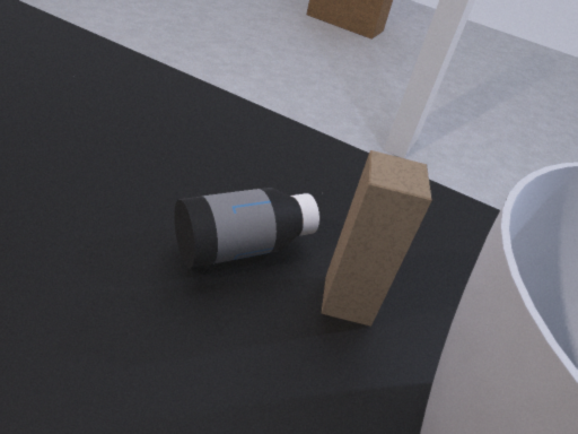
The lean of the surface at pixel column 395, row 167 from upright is 90 deg.
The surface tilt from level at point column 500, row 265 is 87 deg.
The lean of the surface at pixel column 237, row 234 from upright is 29 deg.
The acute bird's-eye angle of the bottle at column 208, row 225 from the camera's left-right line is 26 deg.
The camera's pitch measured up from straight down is 51 deg.
